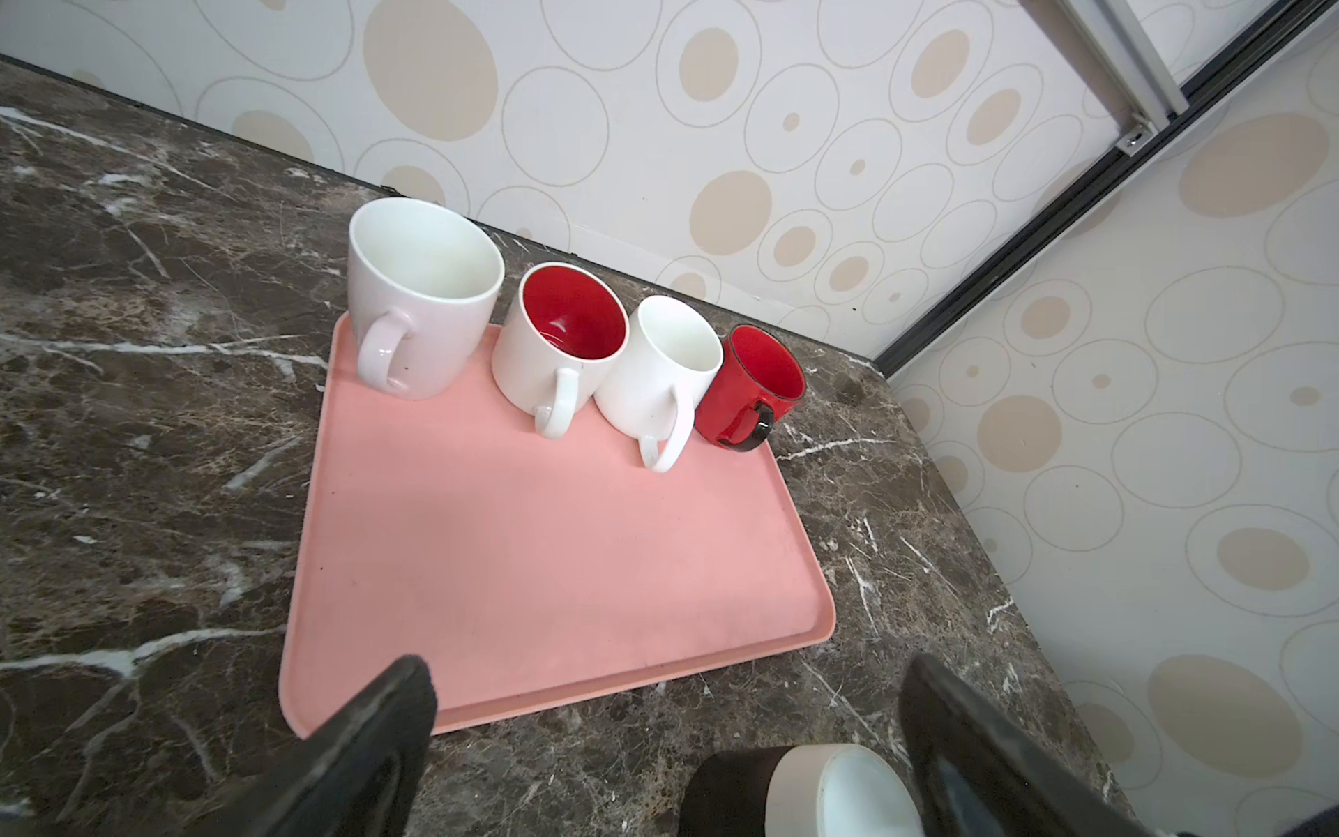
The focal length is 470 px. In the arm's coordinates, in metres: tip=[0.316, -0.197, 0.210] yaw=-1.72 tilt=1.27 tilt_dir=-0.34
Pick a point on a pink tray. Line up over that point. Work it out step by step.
Pink tray: pixel (569, 577)
Going straight down, the gripper lands at: (442, 807)
Gap right in the picture ≈ 0.045 m
Gap up in the picture ≈ 0.115 m
Picture right, in the arm's axes = (cos(yaw), sin(yaw)) = (cos(-1.72), sin(-1.72)) = (-0.149, -0.989)
Picture up, in the arm's axes = (-sin(yaw), cos(yaw)) = (0.989, -0.149)
Move = gap right × picture right + gap up × picture up = 0.045 × (-0.149, -0.989) + 0.115 × (0.989, -0.149) = (0.107, -0.062) m
New position = tip + move = (0.316, -0.197) + (0.107, -0.062) = (0.423, -0.259) m
Length of the move = √(0.107² + (-0.062)²) = 0.124 m
Lined up to begin with (within 0.02 m)? 0.124 ≥ 0.02, so no
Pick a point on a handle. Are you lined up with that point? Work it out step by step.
Handle: pixel (555, 413)
Going straight down, the gripper lands at: (442, 807)
Gap right in the picture ≈ 0.004 m
Gap up in the picture ≈ 0.191 m
Picture right, in the arm's axes = (cos(yaw), sin(yaw)) = (cos(-1.72), sin(-1.72)) = (-0.149, -0.989)
Picture up, in the arm's axes = (-sin(yaw), cos(yaw)) = (0.989, -0.149)
Move = gap right × picture right + gap up × picture up = 0.004 × (-0.149, -0.989) + 0.191 × (0.989, -0.149) = (0.188, -0.032) m
New position = tip + move = (0.316, -0.197) + (0.188, -0.032) = (0.504, -0.229) m
Length of the move = √(0.188² + (-0.032)²) = 0.191 m
Lined up (within 0.02 m)? 0.191 ≥ 0.02, so no
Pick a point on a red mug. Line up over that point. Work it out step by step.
Red mug: pixel (755, 390)
Going straight down, the gripper lands at: (442, 807)
Gap right in the picture ≈ 0.160 m
Gap up in the picture ≈ 0.263 m
Picture right, in the arm's axes = (cos(yaw), sin(yaw)) = (cos(-1.72), sin(-1.72)) = (-0.149, -0.989)
Picture up, in the arm's axes = (-sin(yaw), cos(yaw)) = (0.989, -0.149)
Move = gap right × picture right + gap up × picture up = 0.160 × (-0.149, -0.989) + 0.263 × (0.989, -0.149) = (0.236, -0.197) m
New position = tip + move = (0.316, -0.197) + (0.236, -0.197) = (0.552, -0.394) m
Length of the move = √(0.236² + (-0.197)²) = 0.307 m
Lined up to begin with (within 0.02 m)? 0.307 ≥ 0.02, so no
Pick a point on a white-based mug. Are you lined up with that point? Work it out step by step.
White-based mug: pixel (425, 263)
Going straight down, the gripper lands at: (442, 807)
Gap right in the picture ≈ -0.101 m
Gap up in the picture ≈ 0.250 m
Picture right, in the arm's axes = (cos(yaw), sin(yaw)) = (cos(-1.72), sin(-1.72)) = (-0.149, -0.989)
Picture up, in the arm's axes = (-sin(yaw), cos(yaw)) = (0.989, -0.149)
Move = gap right × picture right + gap up × picture up = -0.101 × (-0.149, -0.989) + 0.250 × (0.989, -0.149) = (0.262, 0.063) m
New position = tip + move = (0.316, -0.197) + (0.262, 0.063) = (0.578, -0.134) m
Length of the move = √(0.262² + 0.063²) = 0.269 m
Lined up (within 0.02 m)? 0.269 ≥ 0.02, so no
